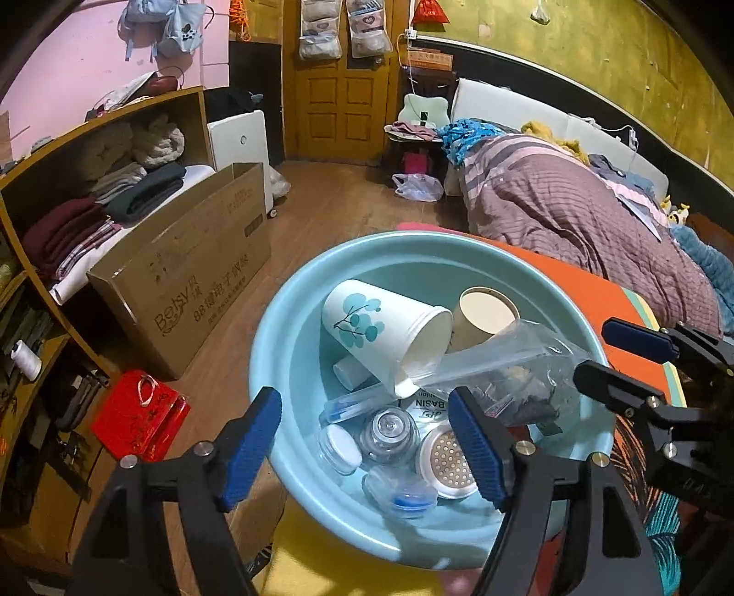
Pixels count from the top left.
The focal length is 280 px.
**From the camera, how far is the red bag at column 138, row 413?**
It's about 60.5 centimetres away.

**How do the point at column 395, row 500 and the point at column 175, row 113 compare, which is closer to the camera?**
Should be the point at column 395, row 500.

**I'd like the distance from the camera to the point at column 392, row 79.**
Roughly 160.5 centimetres.

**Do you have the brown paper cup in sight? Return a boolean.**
true

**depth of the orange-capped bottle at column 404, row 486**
I don't see the orange-capped bottle anywhere in the frame.

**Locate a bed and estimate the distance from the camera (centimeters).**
column 574, row 216, 55.1 centimetres

